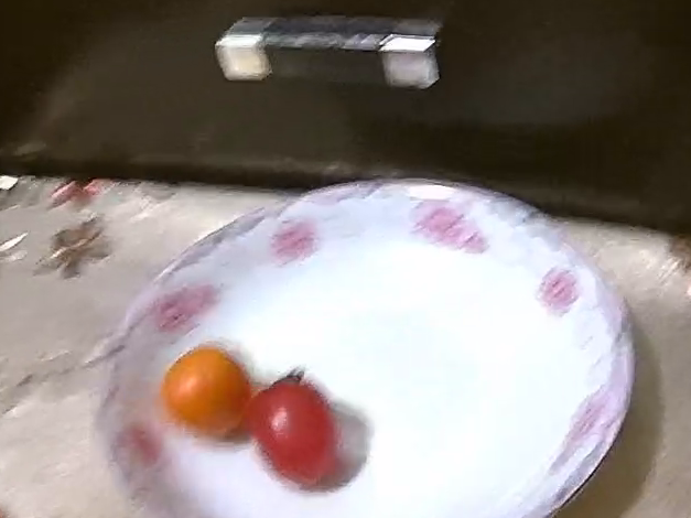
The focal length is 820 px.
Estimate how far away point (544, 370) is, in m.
0.27
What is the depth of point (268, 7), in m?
0.32
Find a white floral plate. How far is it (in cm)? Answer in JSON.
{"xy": [439, 313], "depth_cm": 30.4}
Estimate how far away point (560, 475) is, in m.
0.22
